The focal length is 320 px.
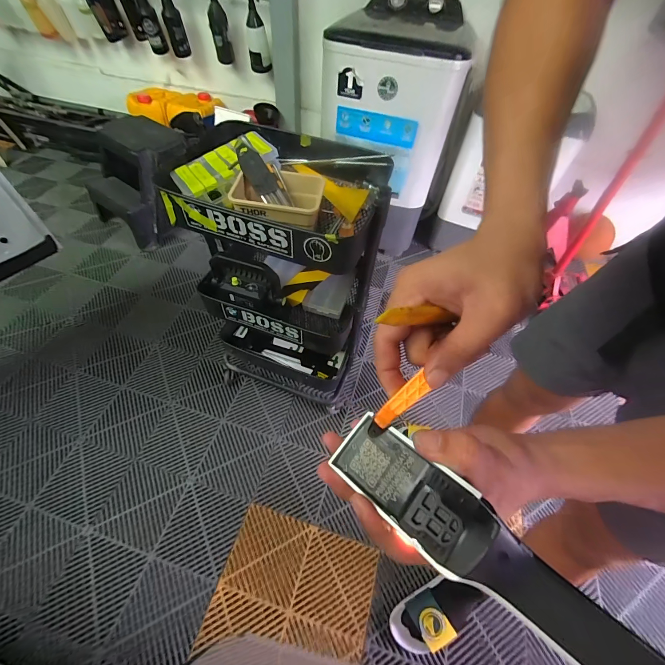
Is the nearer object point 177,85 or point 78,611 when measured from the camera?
point 78,611

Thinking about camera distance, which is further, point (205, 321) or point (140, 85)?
point (140, 85)

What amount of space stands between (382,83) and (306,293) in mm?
761

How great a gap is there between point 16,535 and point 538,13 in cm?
142.0

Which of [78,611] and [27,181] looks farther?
[27,181]

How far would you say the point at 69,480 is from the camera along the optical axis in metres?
0.976

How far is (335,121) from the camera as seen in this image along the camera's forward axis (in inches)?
47.01

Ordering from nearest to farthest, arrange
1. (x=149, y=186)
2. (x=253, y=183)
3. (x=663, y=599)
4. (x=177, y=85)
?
(x=253, y=183), (x=663, y=599), (x=149, y=186), (x=177, y=85)

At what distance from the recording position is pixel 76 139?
1923 mm

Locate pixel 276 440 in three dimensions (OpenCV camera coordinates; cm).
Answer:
(-18.6, 35.7, 108.7)

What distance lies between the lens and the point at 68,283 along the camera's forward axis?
1.427 m

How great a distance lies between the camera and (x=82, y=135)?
1.865 metres

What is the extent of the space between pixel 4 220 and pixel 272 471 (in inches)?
44.73

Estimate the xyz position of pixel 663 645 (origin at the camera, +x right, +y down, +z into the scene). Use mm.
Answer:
(876, 827, 884)

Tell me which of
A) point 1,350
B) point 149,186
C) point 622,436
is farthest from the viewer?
point 149,186

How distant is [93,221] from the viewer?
1.669 m

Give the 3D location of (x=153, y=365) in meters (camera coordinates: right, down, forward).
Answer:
(-0.667, 0.123, 1.214)

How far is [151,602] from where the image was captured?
82.7cm

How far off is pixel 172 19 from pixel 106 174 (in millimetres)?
769

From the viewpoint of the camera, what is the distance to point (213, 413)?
1122mm

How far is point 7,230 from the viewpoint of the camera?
100.7 cm

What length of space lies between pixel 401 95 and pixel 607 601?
1665mm

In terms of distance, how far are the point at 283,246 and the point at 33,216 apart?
3.462 feet
